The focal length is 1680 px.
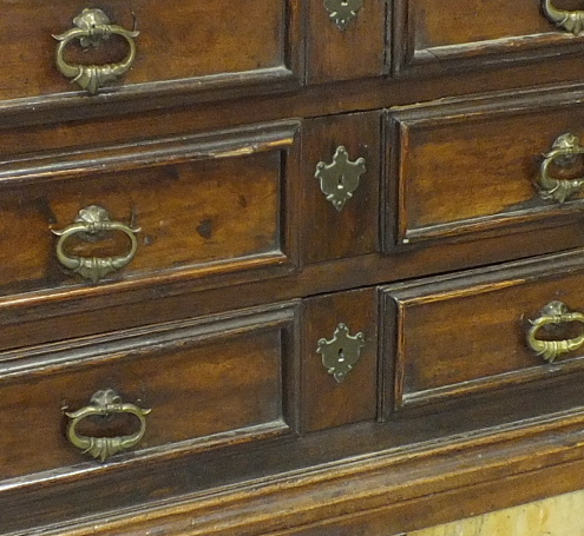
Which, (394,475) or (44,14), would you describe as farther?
(394,475)

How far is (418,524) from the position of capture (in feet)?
6.81

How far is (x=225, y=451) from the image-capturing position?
6.45 ft

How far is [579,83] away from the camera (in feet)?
6.62

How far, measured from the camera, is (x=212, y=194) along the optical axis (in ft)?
6.06

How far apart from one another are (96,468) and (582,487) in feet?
2.17

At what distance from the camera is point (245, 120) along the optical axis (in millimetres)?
1838

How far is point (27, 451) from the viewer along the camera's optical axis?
185 centimetres

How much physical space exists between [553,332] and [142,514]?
1.87ft

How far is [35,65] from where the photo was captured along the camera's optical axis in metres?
1.70

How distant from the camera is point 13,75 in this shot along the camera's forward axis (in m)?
1.69

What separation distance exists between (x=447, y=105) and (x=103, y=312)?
463 mm

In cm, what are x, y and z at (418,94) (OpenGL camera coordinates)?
(14, 20, -192)

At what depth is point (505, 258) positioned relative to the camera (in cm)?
206

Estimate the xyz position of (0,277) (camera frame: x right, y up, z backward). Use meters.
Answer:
(-0.31, -0.01, -1.76)

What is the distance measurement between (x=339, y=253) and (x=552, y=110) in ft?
1.02

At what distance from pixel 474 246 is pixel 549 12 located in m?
0.29

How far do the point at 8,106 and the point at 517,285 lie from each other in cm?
70

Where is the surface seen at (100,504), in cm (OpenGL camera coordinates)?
(-22, -27, -191)
